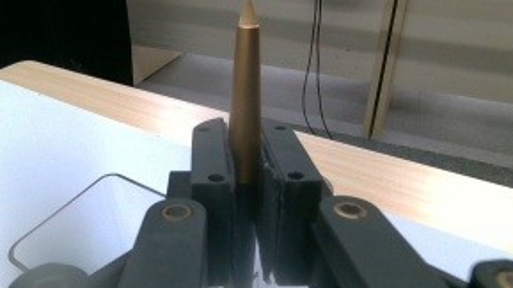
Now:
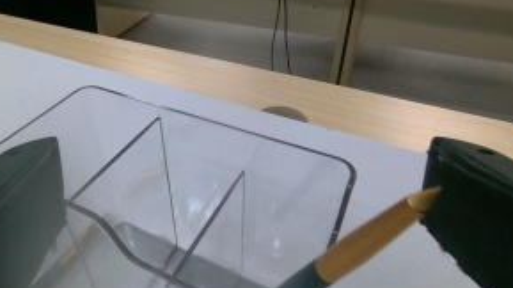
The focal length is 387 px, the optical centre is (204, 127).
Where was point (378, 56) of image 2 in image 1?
[415, 98]
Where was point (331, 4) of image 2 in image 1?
[364, 48]
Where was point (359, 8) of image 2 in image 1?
[393, 52]
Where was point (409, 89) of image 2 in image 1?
[448, 135]
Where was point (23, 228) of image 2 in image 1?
on the gripper
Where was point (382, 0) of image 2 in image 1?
[418, 45]
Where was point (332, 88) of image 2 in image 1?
[362, 152]
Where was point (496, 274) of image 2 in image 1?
on the gripper
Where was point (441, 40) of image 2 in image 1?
[481, 85]
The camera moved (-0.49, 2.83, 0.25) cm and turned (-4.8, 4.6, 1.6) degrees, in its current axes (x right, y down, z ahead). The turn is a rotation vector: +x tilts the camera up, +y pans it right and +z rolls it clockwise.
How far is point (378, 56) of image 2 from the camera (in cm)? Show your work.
Same point in image 1: (415, 98)
Lens distortion: small
Corrected for the turn = (415, 98) rotated by (4.8, -4.6, -1.6) degrees = (377, 62)
Parallax in y = 62 − 56 = 6 px, too small to triangulate
Depth ≈ 174.2 cm
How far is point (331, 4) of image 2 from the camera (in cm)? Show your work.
Same point in image 1: (364, 48)
Lens distortion: small
Corrected for the turn = (364, 48) rotated by (4.8, -4.6, -1.6) degrees = (329, 12)
Parallax in y = 12 − 4 = 8 px, too small to triangulate
Depth ≈ 134.5 cm
